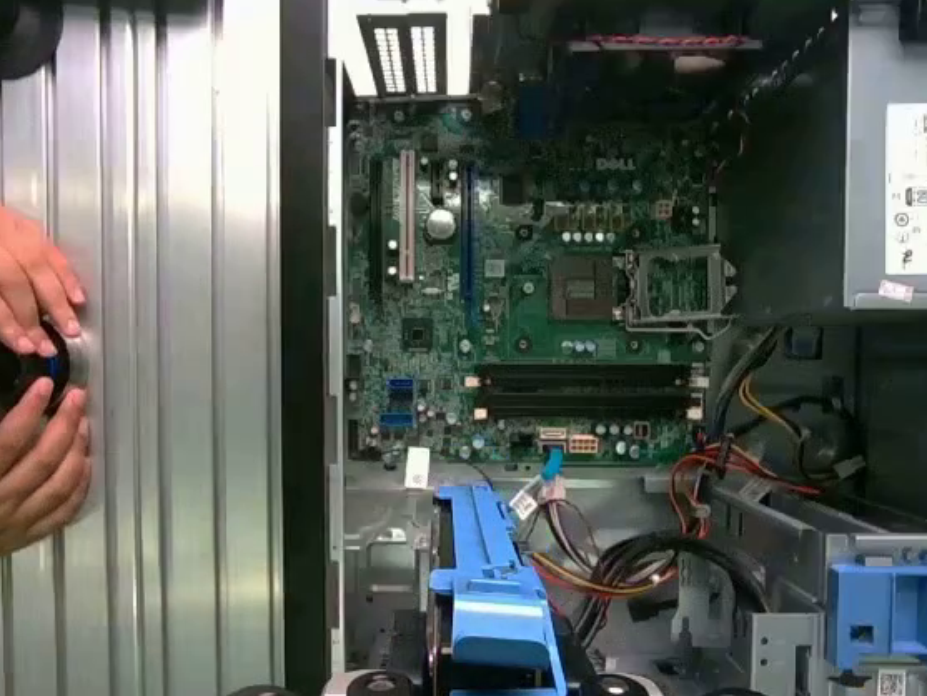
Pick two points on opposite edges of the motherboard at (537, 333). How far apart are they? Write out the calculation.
Real size ≈ 21.0 cm
Opposite edges: (536, 454), (541, 139)
Apparent size = √((541 − 536)² + (454 − 139)²) = 315 px
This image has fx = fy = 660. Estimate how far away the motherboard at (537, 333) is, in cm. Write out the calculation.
Distance from the camera = focal length × real size ÷ apparent size = 660 × 21.0 ÷ 315 = 44.0 cm
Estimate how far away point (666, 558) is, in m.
0.436
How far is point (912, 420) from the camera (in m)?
0.393
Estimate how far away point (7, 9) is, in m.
0.444
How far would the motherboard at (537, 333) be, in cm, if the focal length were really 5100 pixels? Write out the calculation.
Distance from the camera = focal length × real size ÷ apparent size = 5100 × 21.0 ÷ 315 = 340.0 cm
